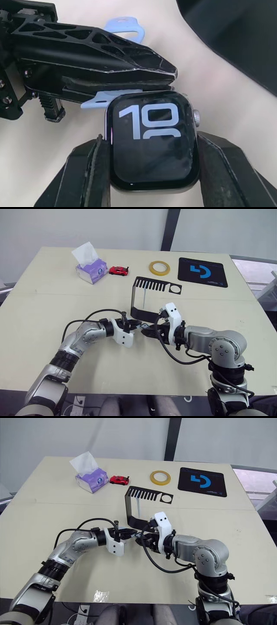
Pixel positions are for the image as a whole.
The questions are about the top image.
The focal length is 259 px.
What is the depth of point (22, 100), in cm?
13.0
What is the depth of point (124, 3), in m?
0.224
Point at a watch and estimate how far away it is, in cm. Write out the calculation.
Pixel: (154, 140)
Edge pixels: (149, 92), (155, 191)
Apparent size = √((155 − 149)² + (191 − 92)²) = 99 px
True size ≈ 3.9 cm
Depth = focal length × true size / apparent size = 259 × 3.9 / 99 = 10.2 cm
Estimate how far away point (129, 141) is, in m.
0.099
